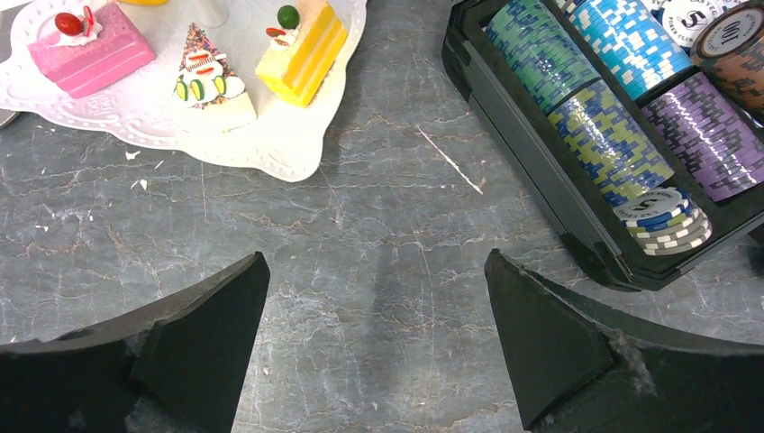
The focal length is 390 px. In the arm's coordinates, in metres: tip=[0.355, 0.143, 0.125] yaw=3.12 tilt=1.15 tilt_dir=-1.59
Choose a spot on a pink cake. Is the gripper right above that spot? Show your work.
Pink cake: at (86, 67)
Going straight down, the gripper lands at: (378, 287)
Gap right in the image ≈ -0.203 m
Gap up in the image ≈ 0.147 m
Image right, in the arm's axes = (cos(yaw), sin(yaw)) = (cos(3.12), sin(3.12)) = (-1.000, 0.022)
Image up, in the arm's axes = (-sin(yaw), cos(yaw)) = (-0.022, -1.000)
Move = gap right * image right + gap up * image up = -0.203 * (-1.000, 0.022) + 0.147 * (-0.022, -1.000) = (0.200, -0.151) m
Target = tip + move = (0.355, 0.143) + (0.200, -0.151) = (0.555, -0.008) m
Length of the move = sqrt(0.200^2 + (-0.151)^2) = 0.251 m
Lined up (within 0.02 m)? 0.251 >= 0.02, so no
